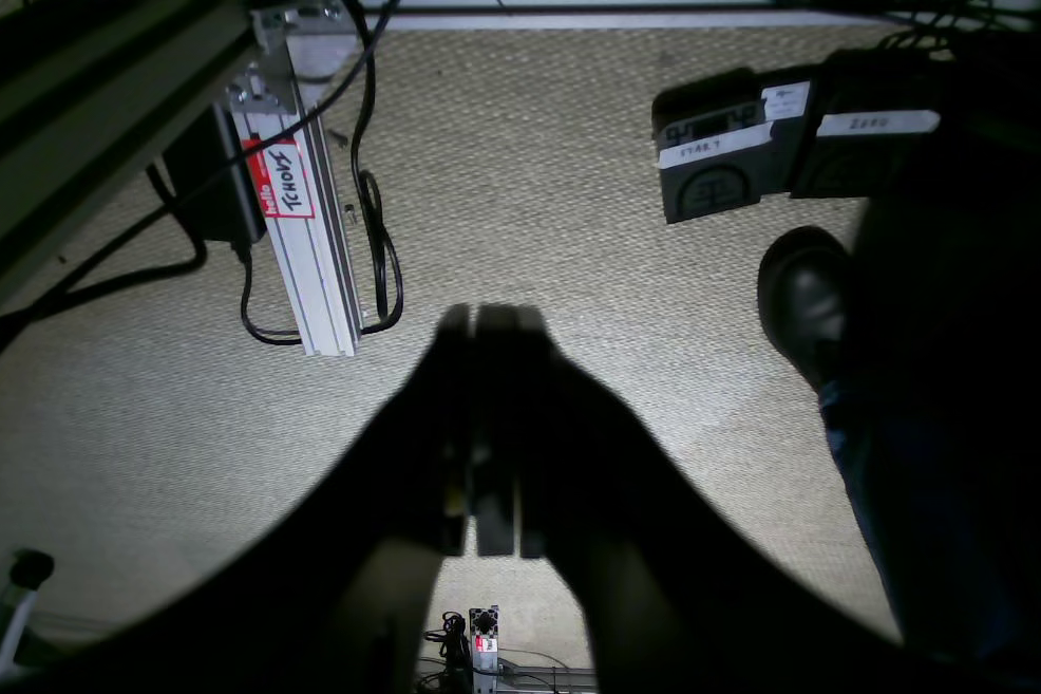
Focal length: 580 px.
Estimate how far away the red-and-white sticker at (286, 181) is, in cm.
58.0
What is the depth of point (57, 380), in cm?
88.4
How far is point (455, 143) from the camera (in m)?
0.615
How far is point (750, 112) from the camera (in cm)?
52.4
